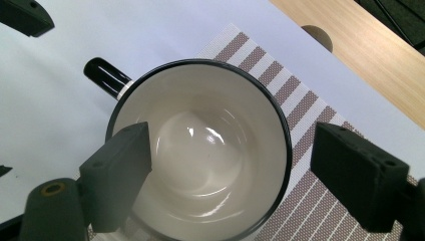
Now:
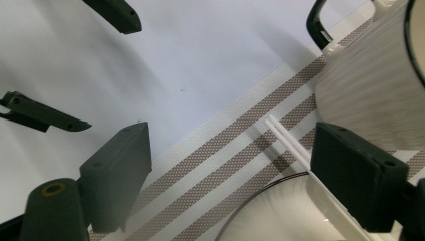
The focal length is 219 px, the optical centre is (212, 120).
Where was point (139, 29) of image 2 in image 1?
moved
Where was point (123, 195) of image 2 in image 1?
on the gripper
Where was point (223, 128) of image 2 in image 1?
hidden
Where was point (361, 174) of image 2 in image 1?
on the gripper
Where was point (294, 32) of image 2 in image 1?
hidden
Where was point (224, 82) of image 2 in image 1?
[60, 160]
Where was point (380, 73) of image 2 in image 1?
hidden
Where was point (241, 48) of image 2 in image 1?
[76, 120]
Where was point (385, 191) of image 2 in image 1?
on the gripper
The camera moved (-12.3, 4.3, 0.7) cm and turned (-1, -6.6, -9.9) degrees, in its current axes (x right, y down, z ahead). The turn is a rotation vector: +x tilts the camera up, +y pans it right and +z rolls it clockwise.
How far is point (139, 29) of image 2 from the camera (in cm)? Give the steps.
In image 1: it moved, so can't triangulate
Depth by eye ≈ 14.8 cm
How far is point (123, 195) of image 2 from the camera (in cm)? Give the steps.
In image 1: it moves with the camera, so can't triangulate
Depth by eye ≈ 7.2 cm
